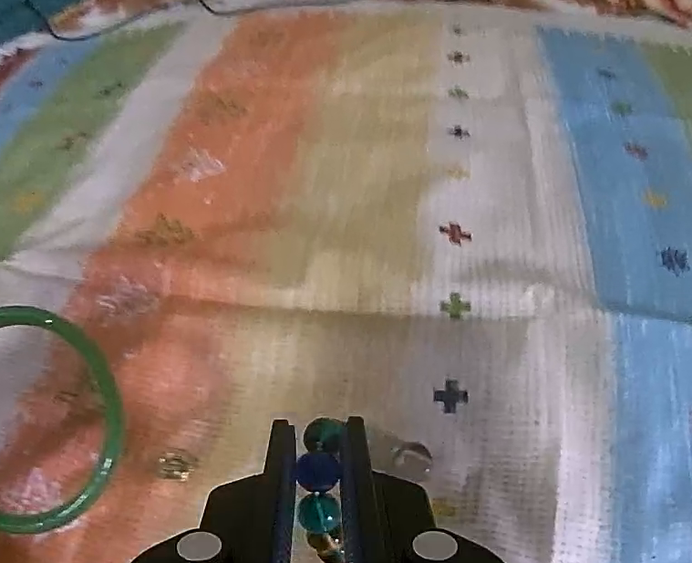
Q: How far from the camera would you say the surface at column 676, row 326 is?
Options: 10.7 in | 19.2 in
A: 10.7 in
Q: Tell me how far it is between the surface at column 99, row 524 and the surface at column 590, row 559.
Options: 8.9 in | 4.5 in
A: 8.9 in
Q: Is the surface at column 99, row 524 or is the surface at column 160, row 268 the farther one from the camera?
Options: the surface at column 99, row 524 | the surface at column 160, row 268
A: the surface at column 160, row 268
